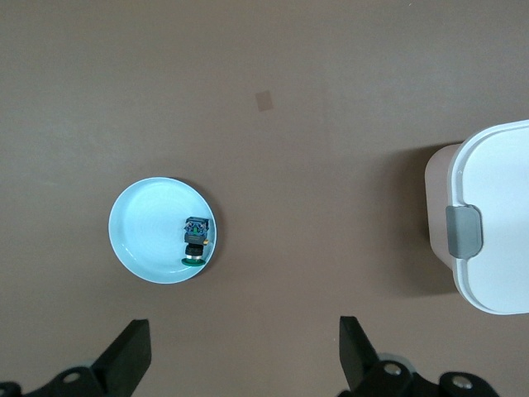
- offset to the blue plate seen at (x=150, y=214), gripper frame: left by 0.192m / up by 0.007m / forward by 0.387m
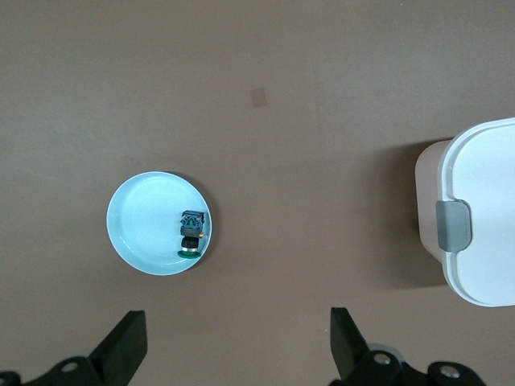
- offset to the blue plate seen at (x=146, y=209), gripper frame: left by 0.191m / up by 0.005m / forward by 0.386m
